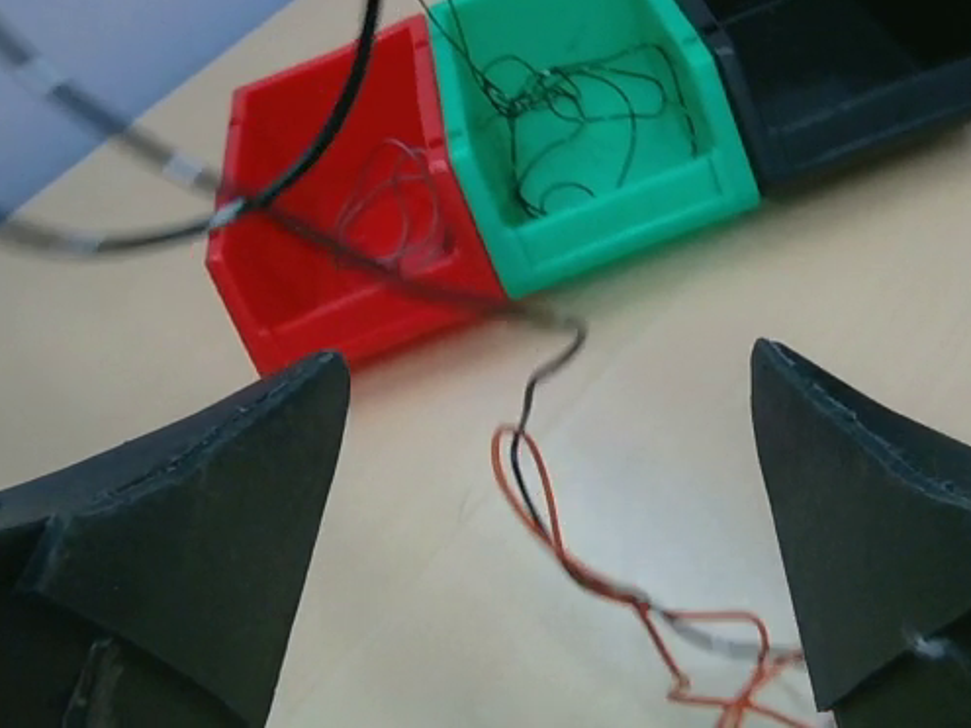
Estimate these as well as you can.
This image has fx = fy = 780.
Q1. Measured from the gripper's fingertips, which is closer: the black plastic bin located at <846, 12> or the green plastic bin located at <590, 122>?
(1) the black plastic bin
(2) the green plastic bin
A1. 2

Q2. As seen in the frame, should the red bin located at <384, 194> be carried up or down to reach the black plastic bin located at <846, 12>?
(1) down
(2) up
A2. 2

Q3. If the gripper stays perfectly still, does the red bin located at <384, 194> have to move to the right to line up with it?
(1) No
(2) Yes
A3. 2

